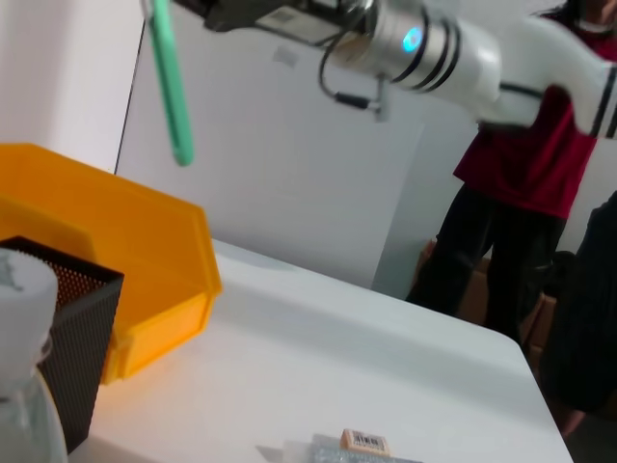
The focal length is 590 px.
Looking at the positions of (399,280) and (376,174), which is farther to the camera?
(399,280)

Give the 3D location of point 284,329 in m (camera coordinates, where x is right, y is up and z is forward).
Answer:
(-0.017, -0.096, 0.594)

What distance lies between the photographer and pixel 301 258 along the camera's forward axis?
83.8 centimetres

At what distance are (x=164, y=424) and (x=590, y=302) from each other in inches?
47.15

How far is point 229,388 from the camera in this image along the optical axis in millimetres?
461

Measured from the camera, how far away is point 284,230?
832 millimetres

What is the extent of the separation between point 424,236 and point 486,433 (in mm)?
2237

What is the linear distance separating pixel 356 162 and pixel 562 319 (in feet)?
2.88

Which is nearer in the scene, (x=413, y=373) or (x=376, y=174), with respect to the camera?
(x=413, y=373)

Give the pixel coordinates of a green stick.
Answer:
(171, 81)

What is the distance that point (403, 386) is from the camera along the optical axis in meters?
0.55

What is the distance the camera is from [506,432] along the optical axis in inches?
20.52

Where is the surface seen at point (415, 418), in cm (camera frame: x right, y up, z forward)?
(9.6, -15.5, 49.8)

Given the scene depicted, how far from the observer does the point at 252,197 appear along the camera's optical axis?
82.9 cm

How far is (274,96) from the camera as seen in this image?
31.28 inches

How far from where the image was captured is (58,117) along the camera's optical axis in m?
0.68

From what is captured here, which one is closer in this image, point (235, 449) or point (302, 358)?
point (235, 449)

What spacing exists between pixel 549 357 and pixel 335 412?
3.794 ft
